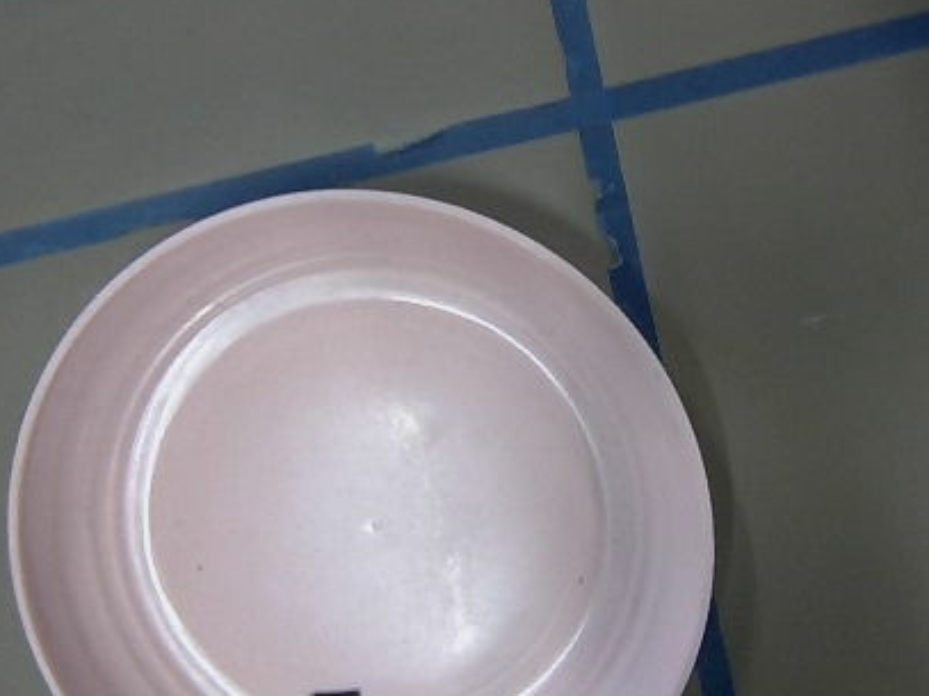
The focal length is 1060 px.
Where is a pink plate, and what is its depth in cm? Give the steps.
Position in the image: (350, 441)
Edge pixels: (23, 431), (702, 624)
Size in pixels = √((702 - 23)² + (624 - 431)²) = 706 px
Physical size ≈ 20.2 cm
Depth = focal length × physical size / size in pixels = 1060 × 20.2 / 706 = 30.3 cm
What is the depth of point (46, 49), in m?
0.314
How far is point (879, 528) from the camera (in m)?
0.316
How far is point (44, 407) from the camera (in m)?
0.303
